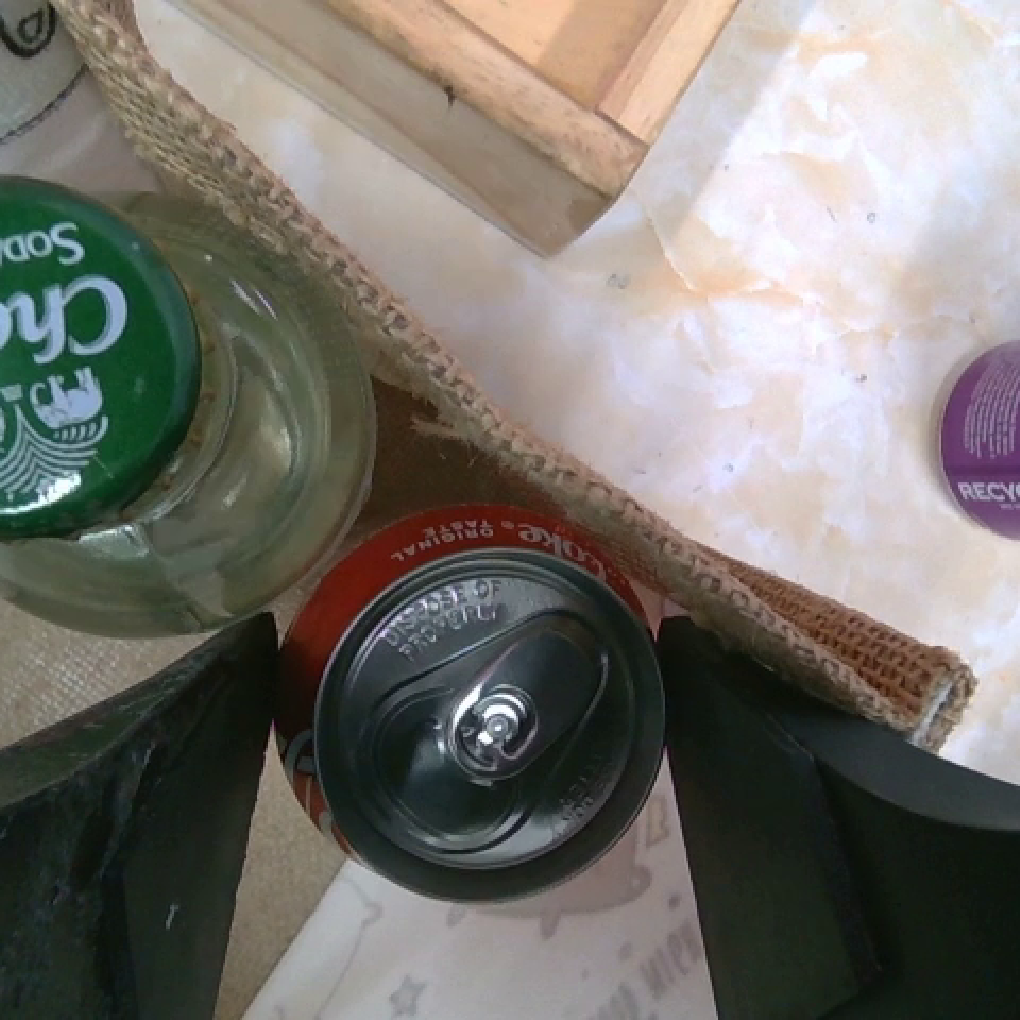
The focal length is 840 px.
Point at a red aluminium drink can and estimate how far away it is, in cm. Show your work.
Pixel: (472, 710)
Endpoints: (470, 506), (470, 899)
Size in pixels = 899 - 506 = 393 px
Actual size ~ 5.6 cm
Distance = focal length * actual size / size in pixels = 840 * 5.6 / 393 = 12.0 cm
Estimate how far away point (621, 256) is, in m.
0.246
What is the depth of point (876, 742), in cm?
8.9
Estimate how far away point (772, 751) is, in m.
0.086
